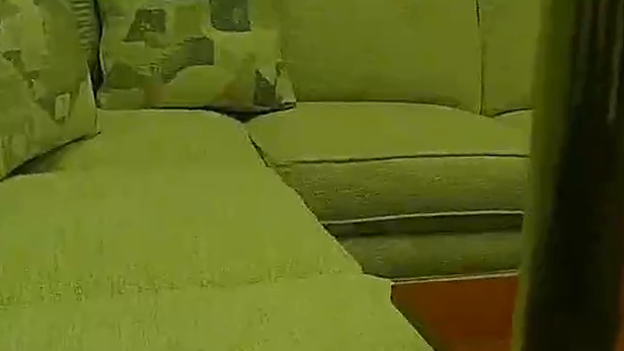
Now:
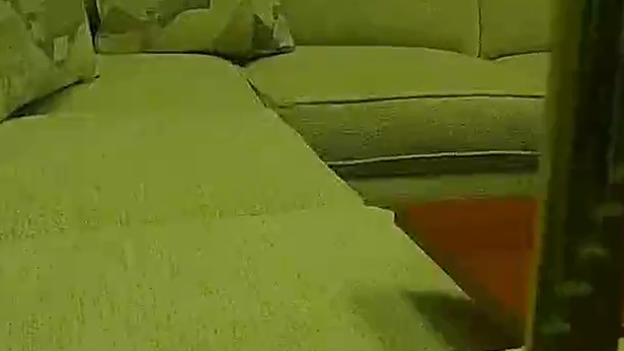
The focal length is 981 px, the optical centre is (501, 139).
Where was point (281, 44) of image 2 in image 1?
[282, 100]
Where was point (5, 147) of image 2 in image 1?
[4, 208]
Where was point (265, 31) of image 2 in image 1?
[268, 88]
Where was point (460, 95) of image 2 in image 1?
[461, 155]
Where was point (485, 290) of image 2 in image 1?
out of view
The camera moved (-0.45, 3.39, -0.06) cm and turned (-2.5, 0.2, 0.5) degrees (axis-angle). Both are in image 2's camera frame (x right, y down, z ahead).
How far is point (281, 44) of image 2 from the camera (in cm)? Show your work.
In image 1: (282, 100)
Lens distortion: small
Corrected for the turn = (282, 100) rotated by (2.5, -0.2, -0.5) degrees = (277, 59)
Disparity in y = 59 - 44 = 15 px
Pixels from centre = 59 - 139 = -80 px
Depth = (focal length * move down - pixels from centre * move ahead) / disparity = (981 * 3.39 - (-80) * (-0.06)) / 15 = (3325.59 - 4.8) / 15 = 3320.79 / 15 = 221.4 cm
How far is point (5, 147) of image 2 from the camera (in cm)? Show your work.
In image 1: (4, 208)
Lens distortion: too large to triangulate
Depth ~ 139.2 cm
